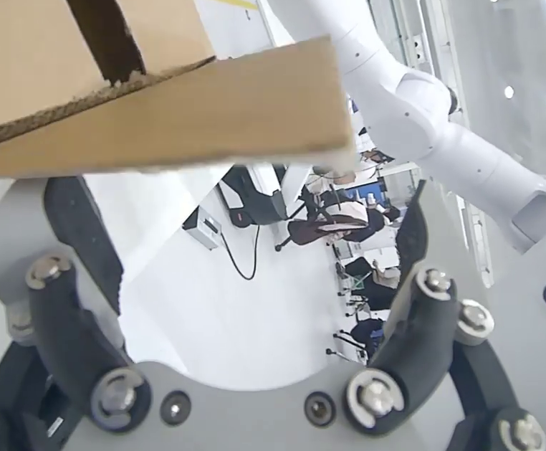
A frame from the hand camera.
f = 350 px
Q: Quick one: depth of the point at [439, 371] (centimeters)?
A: Roughly 7.3 cm.
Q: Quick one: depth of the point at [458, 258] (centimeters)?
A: Roughly 9.5 cm.
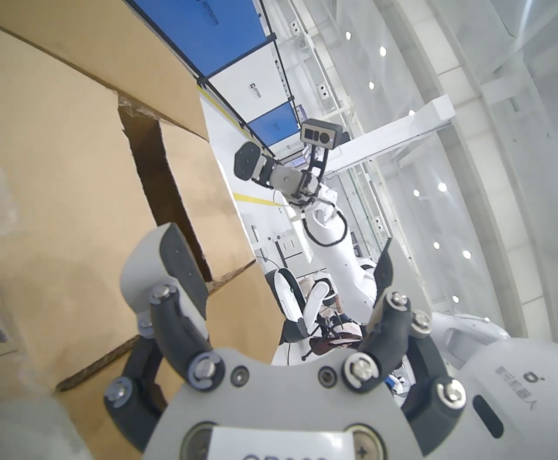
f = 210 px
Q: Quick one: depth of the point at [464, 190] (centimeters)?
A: Roughly 431.2 cm.
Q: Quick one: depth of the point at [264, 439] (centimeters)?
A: Roughly 4.7 cm.
